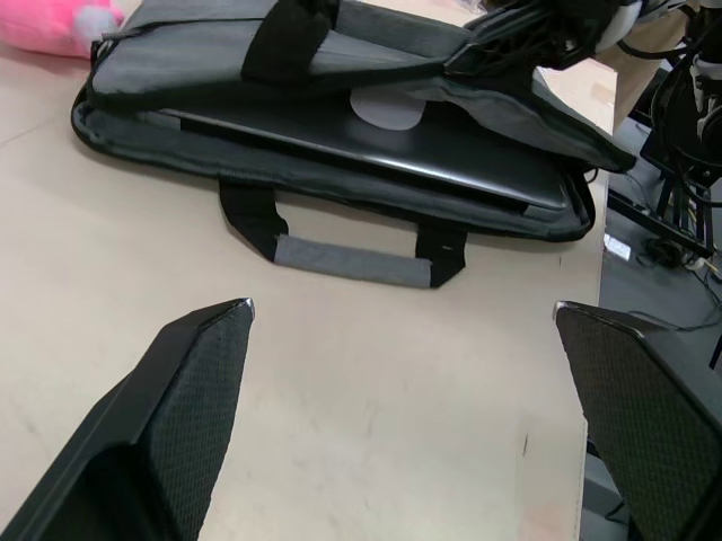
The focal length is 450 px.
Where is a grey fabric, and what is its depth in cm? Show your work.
Pixel: (357, 264)
Edge pixels: (277, 250), (430, 276)
Apparent size = sqrt((430 - 277)^2 + (276 - 250)^2) = 155 px
True size ≈ 9.3 cm
Distance from the camera = focal length * true size / apparent size = 450 * 9.3 / 155 = 27.0 cm
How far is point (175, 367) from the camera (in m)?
0.07
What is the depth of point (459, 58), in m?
0.25
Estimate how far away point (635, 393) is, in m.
0.07
